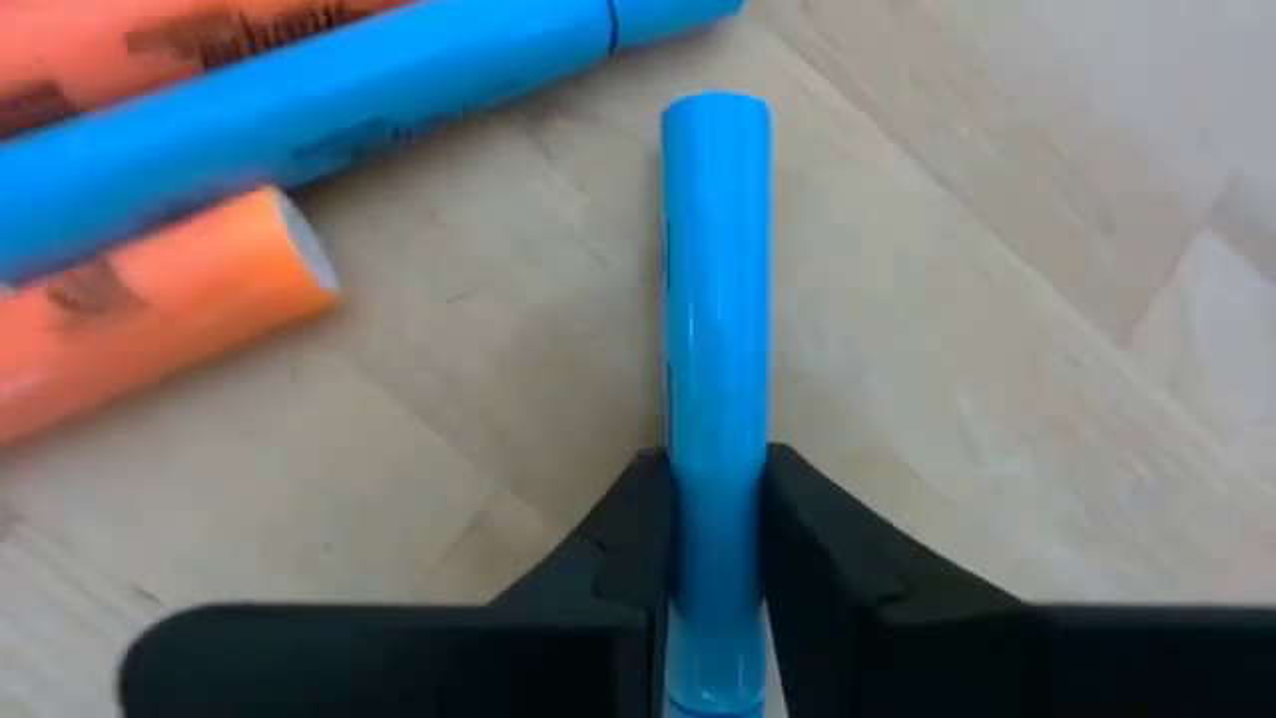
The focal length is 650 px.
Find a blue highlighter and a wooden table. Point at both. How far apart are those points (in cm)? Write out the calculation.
Blue highlighter: at (714, 340), depth ≈ 8.0 cm
Wooden table: at (1037, 258), depth ≈ 9.9 cm
Difference in the image plane ≈ 5.4 cm
Depth difference = 9.9 - 8.0 = 1.9 cm
Straight-line distance = √(difference in the image plane² + depth difference²) = √(5.4² + 1.9²) = 5.7 cm
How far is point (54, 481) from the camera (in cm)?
7.5
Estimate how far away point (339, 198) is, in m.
0.085
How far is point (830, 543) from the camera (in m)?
0.070
